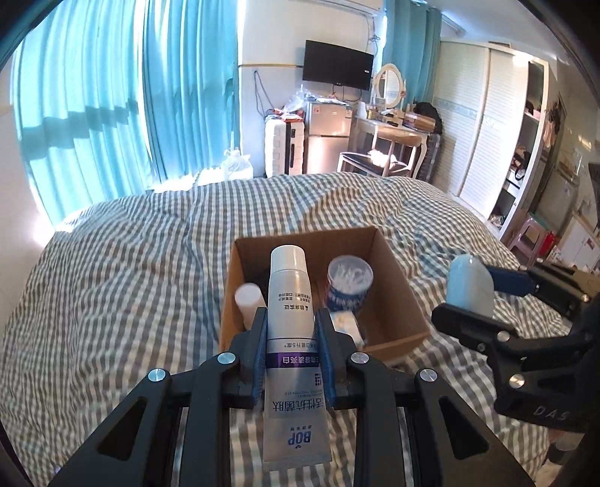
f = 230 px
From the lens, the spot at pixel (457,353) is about 237 mm away.
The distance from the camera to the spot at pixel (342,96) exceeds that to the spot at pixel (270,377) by 1788 mm.
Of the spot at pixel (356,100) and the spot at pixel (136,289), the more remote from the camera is the spot at pixel (356,100).
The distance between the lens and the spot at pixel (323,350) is 90 mm.
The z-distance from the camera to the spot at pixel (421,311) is 225 mm.
